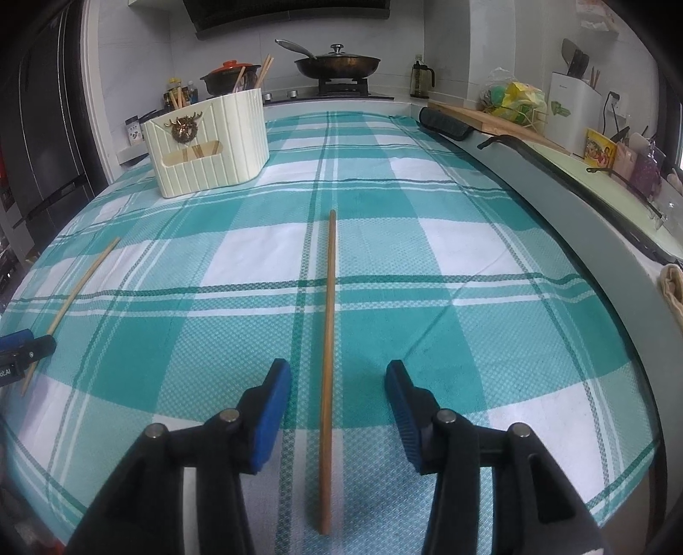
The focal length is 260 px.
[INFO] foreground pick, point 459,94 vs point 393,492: point 393,492
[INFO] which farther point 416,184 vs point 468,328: point 416,184
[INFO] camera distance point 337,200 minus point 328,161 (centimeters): -8.4
